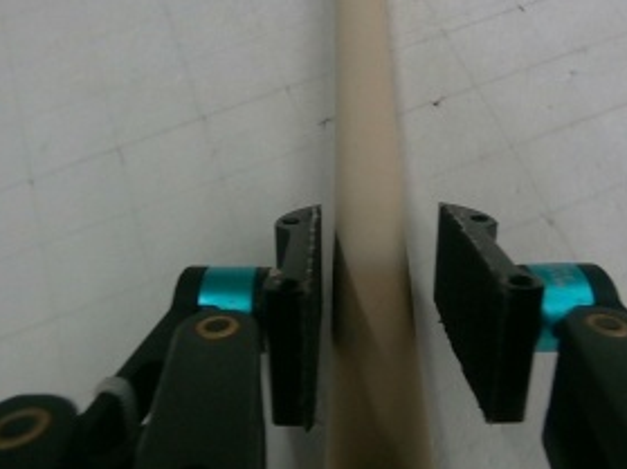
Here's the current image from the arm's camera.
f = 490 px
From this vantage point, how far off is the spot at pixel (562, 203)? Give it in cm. Estimated at 12 cm.
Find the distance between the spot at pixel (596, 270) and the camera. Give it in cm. Depth: 7 cm.
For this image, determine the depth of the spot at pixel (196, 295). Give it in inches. 3 in from the camera.
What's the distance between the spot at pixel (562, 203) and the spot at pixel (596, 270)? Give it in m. About 0.05 m.
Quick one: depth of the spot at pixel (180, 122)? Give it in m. Somewhere near 0.13 m.
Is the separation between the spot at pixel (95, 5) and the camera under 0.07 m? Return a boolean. False
